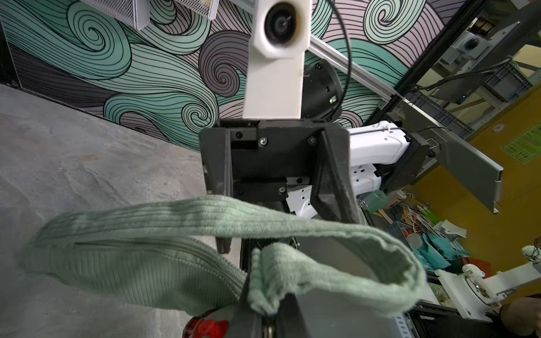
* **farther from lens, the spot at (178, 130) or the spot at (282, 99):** the spot at (178, 130)
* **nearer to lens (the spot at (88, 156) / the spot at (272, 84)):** the spot at (272, 84)
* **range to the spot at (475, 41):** 45.6 cm
